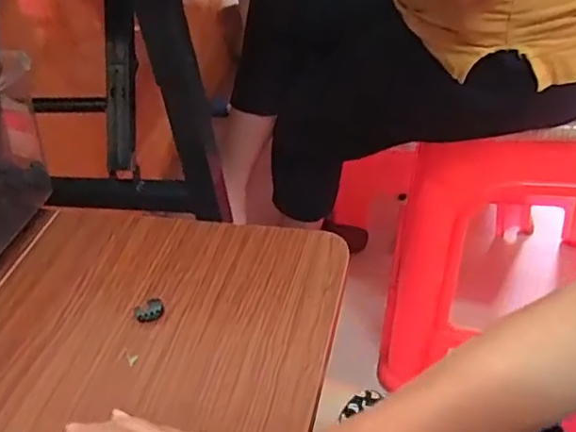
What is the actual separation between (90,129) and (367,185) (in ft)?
2.304

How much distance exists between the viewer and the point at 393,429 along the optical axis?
308 mm

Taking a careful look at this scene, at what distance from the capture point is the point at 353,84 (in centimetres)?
88.6

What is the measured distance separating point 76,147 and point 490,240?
849 mm

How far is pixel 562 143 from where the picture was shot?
2.171ft

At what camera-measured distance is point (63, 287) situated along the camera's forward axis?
48.4 cm

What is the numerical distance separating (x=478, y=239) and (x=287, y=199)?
0.450m

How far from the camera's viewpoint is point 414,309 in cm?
84.7

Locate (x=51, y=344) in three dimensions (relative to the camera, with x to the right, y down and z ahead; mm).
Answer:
(-179, 97, 443)

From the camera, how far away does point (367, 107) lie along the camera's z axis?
91.2 cm

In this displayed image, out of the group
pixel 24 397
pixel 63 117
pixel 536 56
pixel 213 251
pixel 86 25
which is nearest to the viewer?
pixel 24 397

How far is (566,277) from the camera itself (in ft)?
3.974

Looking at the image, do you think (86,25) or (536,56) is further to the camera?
(86,25)

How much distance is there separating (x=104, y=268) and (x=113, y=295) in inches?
1.21

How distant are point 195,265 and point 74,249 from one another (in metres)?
0.112

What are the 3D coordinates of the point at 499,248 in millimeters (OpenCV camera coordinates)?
(421, 65, 1198)

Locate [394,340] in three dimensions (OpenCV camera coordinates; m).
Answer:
(0.160, 0.188, 0.899)

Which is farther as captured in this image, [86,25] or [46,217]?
[86,25]

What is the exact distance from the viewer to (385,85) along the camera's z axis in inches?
34.39

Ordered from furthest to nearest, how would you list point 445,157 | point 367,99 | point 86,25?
point 86,25 → point 367,99 → point 445,157

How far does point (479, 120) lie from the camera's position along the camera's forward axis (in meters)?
0.873

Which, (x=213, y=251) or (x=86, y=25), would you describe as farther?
(x=86, y=25)

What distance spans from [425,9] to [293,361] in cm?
38.2
